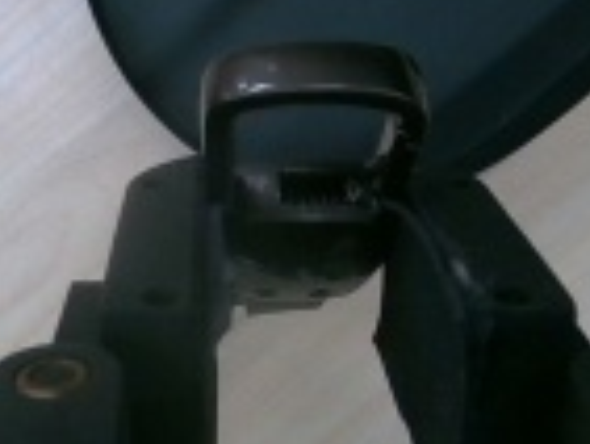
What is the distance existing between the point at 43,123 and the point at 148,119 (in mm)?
31

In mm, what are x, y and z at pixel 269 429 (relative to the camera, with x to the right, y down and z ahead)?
(-9, 64, 287)

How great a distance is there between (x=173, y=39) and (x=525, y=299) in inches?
7.95

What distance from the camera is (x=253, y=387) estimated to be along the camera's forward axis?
28.4cm

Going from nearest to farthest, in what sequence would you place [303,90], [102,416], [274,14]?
[102,416], [303,90], [274,14]

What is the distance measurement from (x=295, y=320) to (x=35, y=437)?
22.0 cm

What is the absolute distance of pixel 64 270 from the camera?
0.894ft

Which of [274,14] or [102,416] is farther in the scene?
[274,14]

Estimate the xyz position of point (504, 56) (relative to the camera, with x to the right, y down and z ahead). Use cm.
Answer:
(6.2, -5.0, 27.6)

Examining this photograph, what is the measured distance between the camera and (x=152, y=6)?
0.860 ft

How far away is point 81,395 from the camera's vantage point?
0.069 m

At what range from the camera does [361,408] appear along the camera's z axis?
28.9 cm

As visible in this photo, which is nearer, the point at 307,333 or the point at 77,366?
the point at 77,366

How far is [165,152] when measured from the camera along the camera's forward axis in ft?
0.887

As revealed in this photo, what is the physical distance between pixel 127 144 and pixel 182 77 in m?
0.026

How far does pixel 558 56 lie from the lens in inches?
10.86

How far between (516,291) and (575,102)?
0.194 metres

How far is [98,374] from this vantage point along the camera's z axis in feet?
0.234

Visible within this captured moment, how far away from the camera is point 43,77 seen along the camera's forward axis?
0.263m

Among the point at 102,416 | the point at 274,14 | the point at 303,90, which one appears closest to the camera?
the point at 102,416

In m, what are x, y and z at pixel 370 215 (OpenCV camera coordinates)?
(0.008, -0.001, 0.102)
